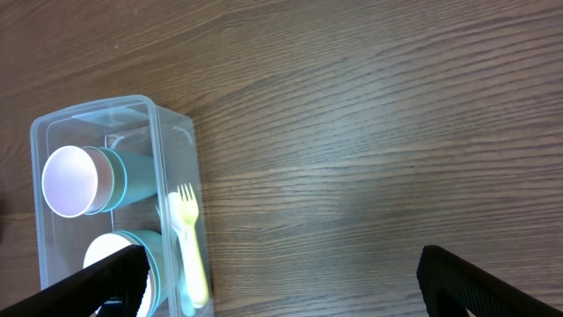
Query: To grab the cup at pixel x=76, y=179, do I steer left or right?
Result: Left
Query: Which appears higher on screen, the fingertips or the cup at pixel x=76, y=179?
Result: The cup at pixel x=76, y=179
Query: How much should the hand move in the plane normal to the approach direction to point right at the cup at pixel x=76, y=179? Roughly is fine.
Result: Left: 21 centimeters; down: 7 centimeters
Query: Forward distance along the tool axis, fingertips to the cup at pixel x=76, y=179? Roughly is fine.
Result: Approximately 19 centimeters
